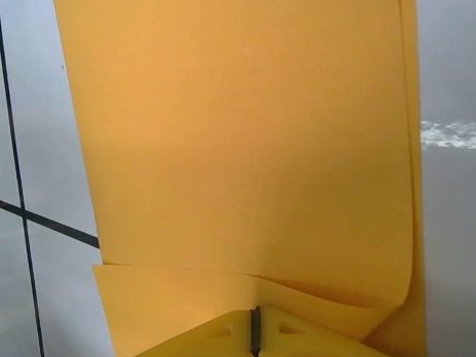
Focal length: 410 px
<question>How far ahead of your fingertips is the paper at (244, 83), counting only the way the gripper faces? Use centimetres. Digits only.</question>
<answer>1.8</answer>
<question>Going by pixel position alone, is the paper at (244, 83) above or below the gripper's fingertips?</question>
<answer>Above.</answer>
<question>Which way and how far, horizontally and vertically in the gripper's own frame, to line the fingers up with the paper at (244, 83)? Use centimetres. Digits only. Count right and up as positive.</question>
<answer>[-0.3, 5.3]</answer>
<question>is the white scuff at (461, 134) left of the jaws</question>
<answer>No.</answer>
